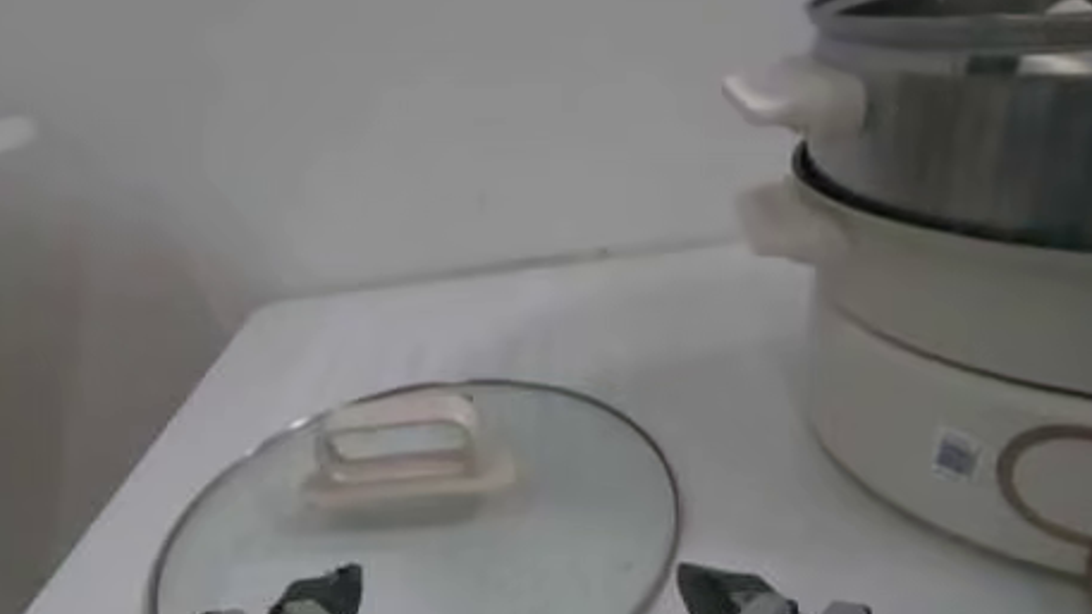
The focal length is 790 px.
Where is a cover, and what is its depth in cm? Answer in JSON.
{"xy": [426, 522], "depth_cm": 42.8}
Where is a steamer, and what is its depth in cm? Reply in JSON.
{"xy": [1021, 259], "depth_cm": 27.0}
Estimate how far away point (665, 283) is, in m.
0.660
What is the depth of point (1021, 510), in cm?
31.1
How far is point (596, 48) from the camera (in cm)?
64.3
